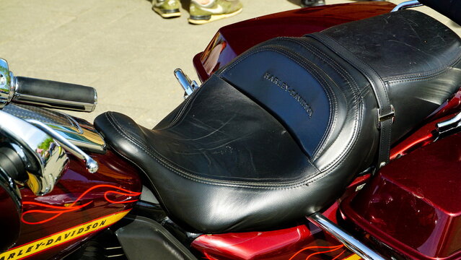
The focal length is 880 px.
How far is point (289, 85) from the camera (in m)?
1.724
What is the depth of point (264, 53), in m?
1.804
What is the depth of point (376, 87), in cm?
166.7
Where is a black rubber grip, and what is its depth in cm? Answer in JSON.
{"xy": [54, 92], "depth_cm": 145.5}
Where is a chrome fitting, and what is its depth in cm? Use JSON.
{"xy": [186, 83], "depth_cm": 213.0}
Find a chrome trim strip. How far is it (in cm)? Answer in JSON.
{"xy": [54, 102], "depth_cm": 146.1}
